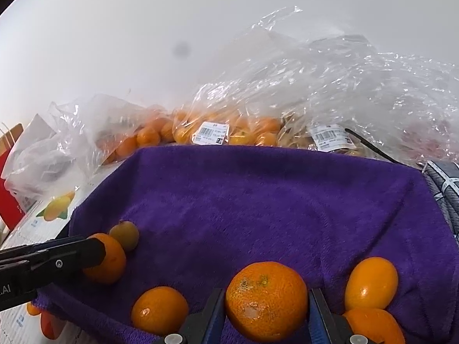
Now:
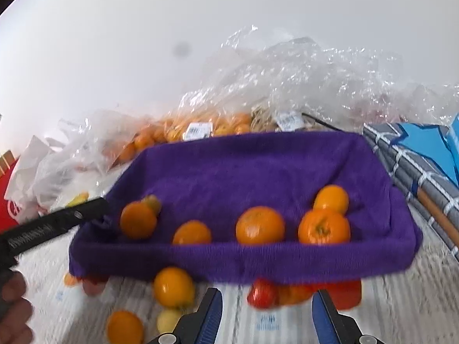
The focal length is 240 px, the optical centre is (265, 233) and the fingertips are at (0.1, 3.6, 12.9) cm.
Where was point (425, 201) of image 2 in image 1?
out of view
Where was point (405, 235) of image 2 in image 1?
out of view
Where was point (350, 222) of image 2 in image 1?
[396, 321]
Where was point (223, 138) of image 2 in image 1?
[239, 149]
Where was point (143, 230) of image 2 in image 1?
[107, 273]
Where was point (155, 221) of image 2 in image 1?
[124, 262]
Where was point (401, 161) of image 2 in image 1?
out of view
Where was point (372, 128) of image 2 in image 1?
[439, 168]
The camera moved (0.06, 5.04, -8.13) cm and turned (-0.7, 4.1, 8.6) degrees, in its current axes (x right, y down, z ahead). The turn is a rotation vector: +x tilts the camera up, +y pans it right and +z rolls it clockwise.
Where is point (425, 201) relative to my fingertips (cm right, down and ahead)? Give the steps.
Match in image 1: out of view, so can't triangulate
Depth ~ 20.8 cm
Right of the camera ~ 16.7 cm
Down from the camera ~ -3.3 cm
Offset = (right, down, depth) - fingertips = (16.7, -3.3, 20.8) - (0.1, 3.6, 12.9) = (16.6, -6.9, 7.9) cm
Between the fingers? no
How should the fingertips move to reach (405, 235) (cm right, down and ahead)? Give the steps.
Match in image 1: out of view, so can't triangulate
Depth ~ 17.1 cm
Right of the camera ~ 11.4 cm
Down from the camera ~ 0.1 cm
Offset = (right, down, depth) - fingertips = (11.4, 0.1, 17.1) - (0.1, 3.6, 12.9) = (11.3, -3.5, 4.2) cm
Between the fingers? no
